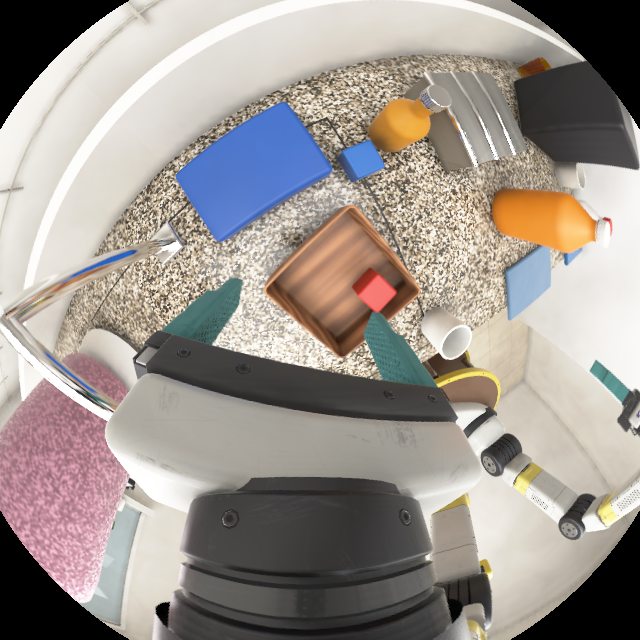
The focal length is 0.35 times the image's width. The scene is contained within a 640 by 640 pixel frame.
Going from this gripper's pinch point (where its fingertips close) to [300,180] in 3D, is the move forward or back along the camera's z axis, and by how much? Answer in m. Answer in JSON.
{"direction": "forward", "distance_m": 0.080}

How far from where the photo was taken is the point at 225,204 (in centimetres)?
26.9

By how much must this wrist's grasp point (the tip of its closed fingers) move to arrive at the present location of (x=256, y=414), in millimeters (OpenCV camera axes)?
(-4, 33, -134)

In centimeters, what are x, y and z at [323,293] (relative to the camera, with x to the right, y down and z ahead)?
(0.6, -4.7, 39.5)

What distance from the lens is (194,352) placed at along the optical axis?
0.212ft

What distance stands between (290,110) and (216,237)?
0.713 ft

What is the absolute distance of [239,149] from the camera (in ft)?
0.77

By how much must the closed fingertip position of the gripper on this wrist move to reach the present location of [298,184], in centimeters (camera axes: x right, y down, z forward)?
(-1.8, -17.6, 8.3)

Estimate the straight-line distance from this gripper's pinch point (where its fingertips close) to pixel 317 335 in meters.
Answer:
0.18

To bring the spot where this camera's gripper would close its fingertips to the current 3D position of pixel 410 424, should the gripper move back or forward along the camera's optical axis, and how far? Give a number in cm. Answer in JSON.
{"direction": "back", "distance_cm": 12.3}

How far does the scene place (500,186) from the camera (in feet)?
1.04

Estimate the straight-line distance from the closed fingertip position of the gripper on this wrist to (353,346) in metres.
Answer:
0.21

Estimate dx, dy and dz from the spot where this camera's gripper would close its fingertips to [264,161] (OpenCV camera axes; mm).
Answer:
(-64, -207, 63)

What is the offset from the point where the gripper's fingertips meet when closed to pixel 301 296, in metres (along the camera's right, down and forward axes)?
(-0.021, -0.032, 0.209)

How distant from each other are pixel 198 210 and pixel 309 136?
19.0 cm

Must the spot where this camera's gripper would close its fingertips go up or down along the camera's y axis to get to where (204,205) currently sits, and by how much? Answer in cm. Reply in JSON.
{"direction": "up", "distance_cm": 15.5}

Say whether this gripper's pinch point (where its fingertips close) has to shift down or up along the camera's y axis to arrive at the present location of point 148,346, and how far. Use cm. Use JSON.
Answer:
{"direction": "down", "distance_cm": 2.0}

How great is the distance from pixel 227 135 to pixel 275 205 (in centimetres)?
13.5

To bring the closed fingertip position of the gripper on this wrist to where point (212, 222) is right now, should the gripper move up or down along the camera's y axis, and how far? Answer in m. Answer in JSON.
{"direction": "up", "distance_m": 0.131}

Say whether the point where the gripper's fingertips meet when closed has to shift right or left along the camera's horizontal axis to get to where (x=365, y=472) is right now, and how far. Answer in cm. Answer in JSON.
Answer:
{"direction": "right", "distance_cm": 2.2}
